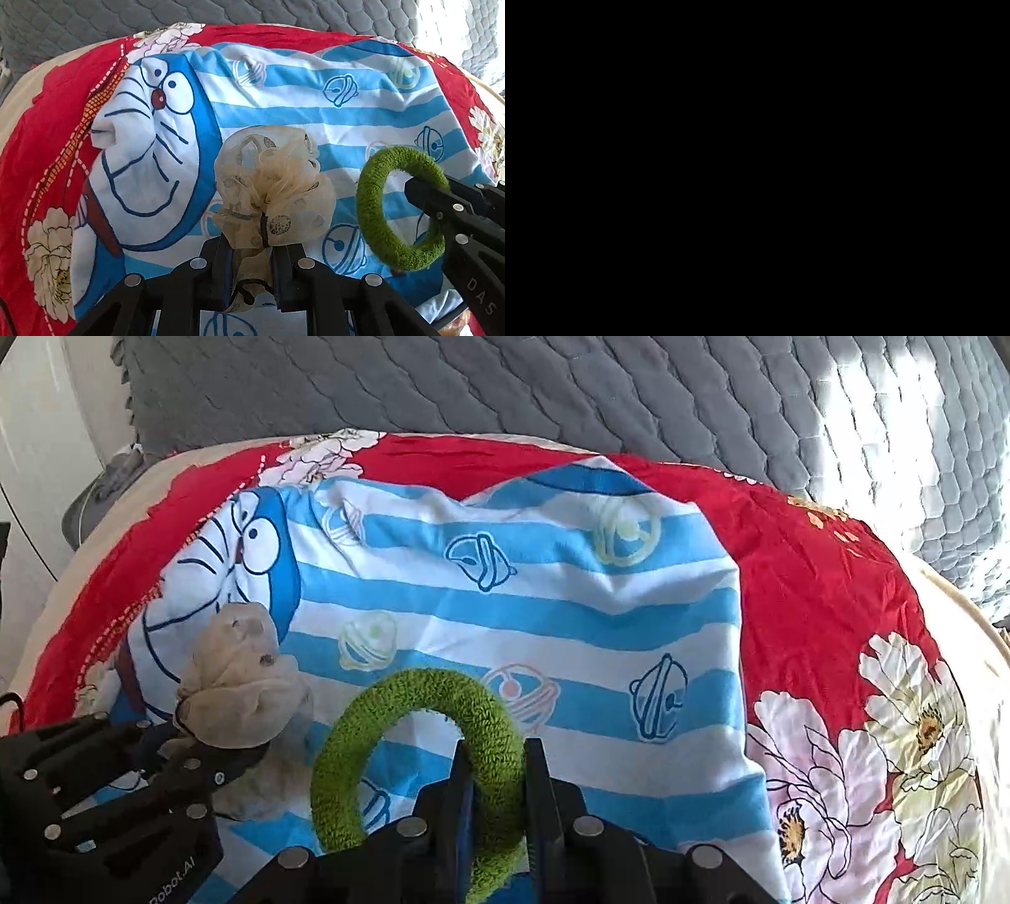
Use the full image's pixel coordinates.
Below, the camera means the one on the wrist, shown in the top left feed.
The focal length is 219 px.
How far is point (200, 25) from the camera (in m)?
0.264
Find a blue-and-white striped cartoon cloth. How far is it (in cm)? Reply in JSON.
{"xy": [293, 107], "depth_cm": 18.8}
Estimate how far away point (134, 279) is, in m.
0.062
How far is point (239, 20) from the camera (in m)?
0.329
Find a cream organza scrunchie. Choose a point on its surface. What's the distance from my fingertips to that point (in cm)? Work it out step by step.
Where the fingertips would meet: pixel (254, 221), depth ≈ 13.1 cm
Cream organza scrunchie: pixel (272, 192), depth ≈ 8.9 cm
Ahead = object depth - fingertip depth = 8.9 - 13.1 = -4.2 cm
Right of the fingertips ≈ 0.7 cm
Down from the fingertips ≈ -2.4 cm
Straight-line distance = √(ahead² + right² + down²) = √((-4.2)² + 0.7² + (-2.4)²) = 4.9 cm
